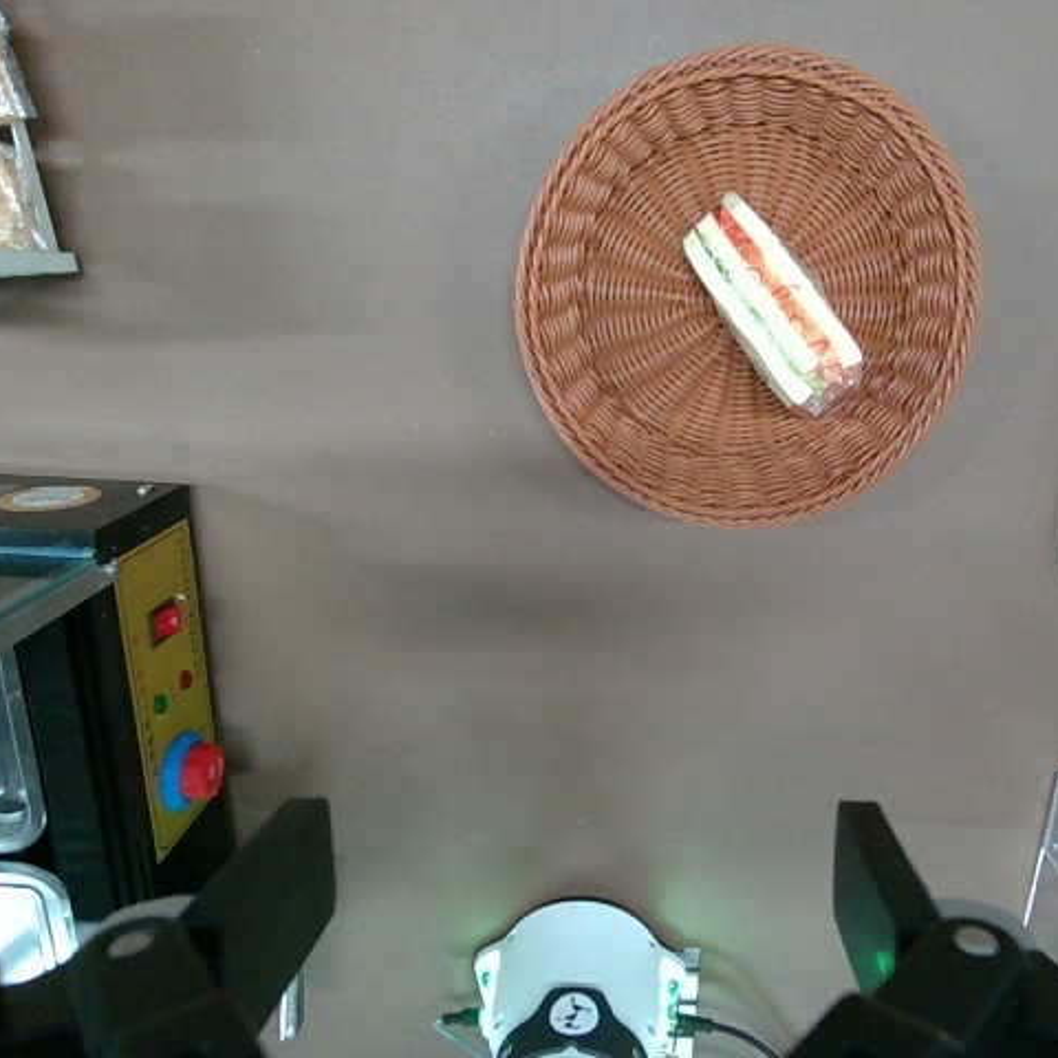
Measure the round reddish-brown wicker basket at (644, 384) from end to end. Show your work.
True size ≈ 29.1 cm
Opposite edges: (748, 47), (748, 523)
Apparent size = 523 − 47 = 476 px
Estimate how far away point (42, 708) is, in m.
0.549
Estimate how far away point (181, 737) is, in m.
0.643
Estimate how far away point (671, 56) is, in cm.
54.5
